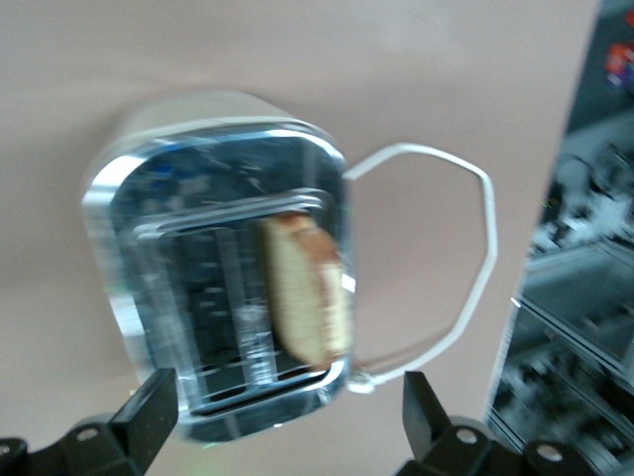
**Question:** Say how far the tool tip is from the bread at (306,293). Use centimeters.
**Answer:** About 7.7 centimeters

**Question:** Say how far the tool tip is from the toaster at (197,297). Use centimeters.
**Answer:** About 11.0 centimeters

